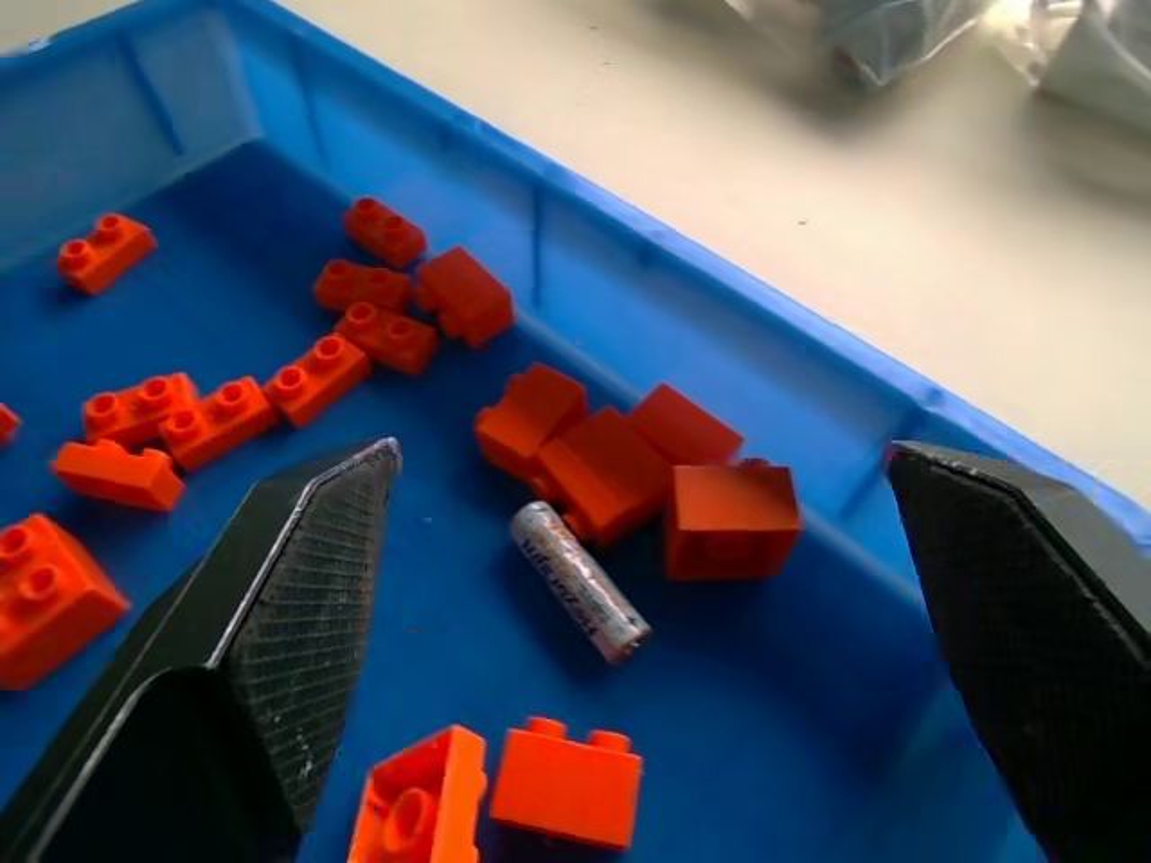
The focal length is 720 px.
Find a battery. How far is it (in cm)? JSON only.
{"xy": [581, 585], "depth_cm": 17.5}
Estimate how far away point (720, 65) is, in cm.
33.7
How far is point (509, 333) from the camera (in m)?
0.24
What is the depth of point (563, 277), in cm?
21.5
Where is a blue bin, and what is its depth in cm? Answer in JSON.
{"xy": [186, 144], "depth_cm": 27.7}
